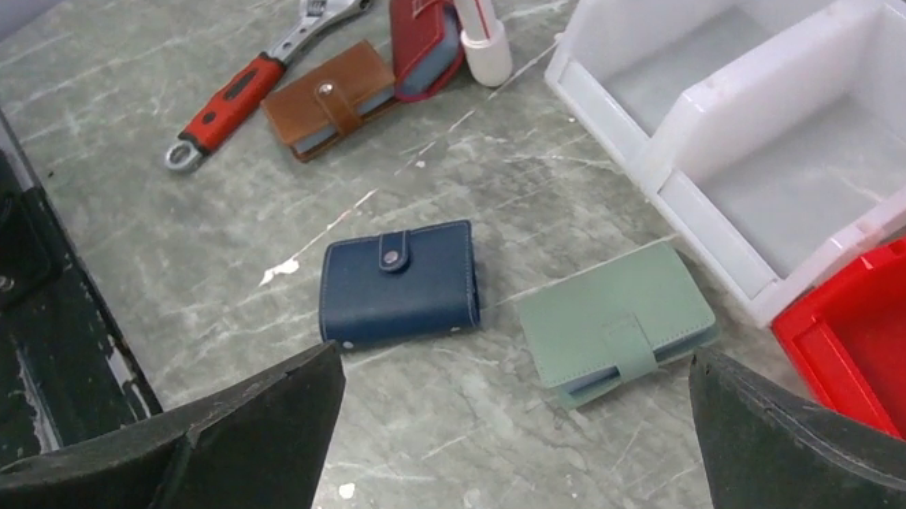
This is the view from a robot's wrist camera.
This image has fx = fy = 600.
the pale green wallet width:
0.104 m
the card holder at [337, 97] length:
0.104 m
the card holder at [337, 97] or the pale green wallet farther away:
the card holder
